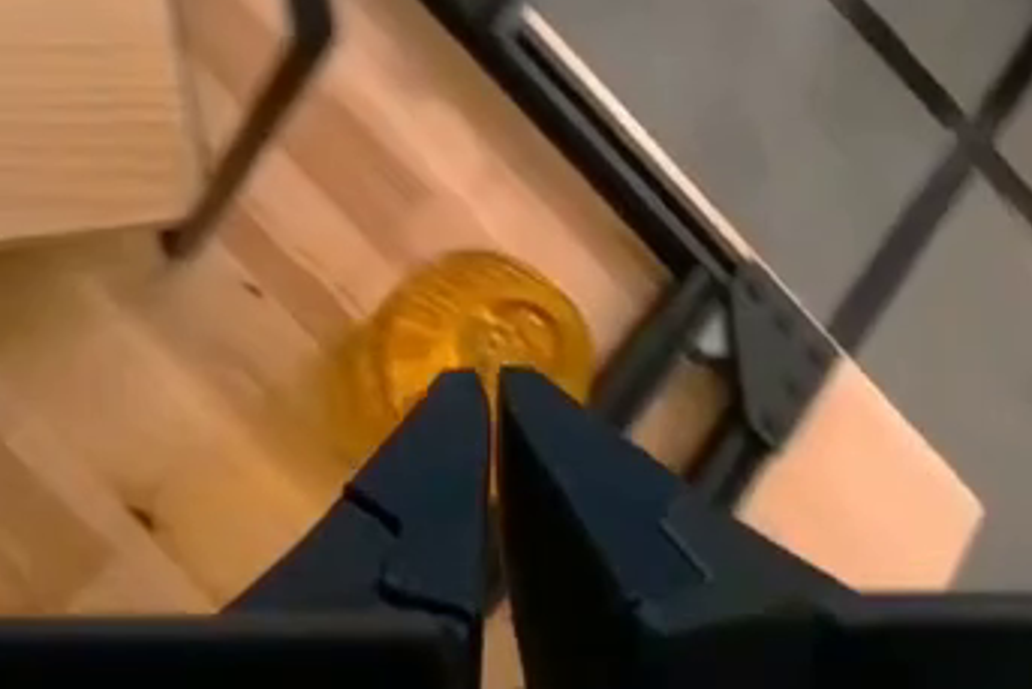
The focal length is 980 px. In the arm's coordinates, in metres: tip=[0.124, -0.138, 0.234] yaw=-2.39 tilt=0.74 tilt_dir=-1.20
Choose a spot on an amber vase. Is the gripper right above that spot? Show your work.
Amber vase: at (452, 338)
Going straight down, the gripper lands at: (195, 515)
Gap right in the picture ≈ 0.060 m
Gap up in the picture ≈ 0.048 m
Picture right, in the arm's axes = (cos(yaw), sin(yaw)) = (cos(-2.39), sin(-2.39)) = (-0.731, -0.683)
Picture up, in the arm's axes = (-sin(yaw), cos(yaw)) = (0.683, -0.731)
Move = gap right × picture right + gap up × picture up = 0.060 × (-0.731, -0.683) + 0.048 × (0.683, -0.731) = (-0.011, -0.076) m
Goal = tip + move = (0.124, -0.138) + (-0.011, -0.076) = (0.113, -0.214) m
Length of the move = √((-0.011)² + (-0.076)²) = 0.077 m
Lined up (within 0.02 m)? 0.077 ≥ 0.02, so no
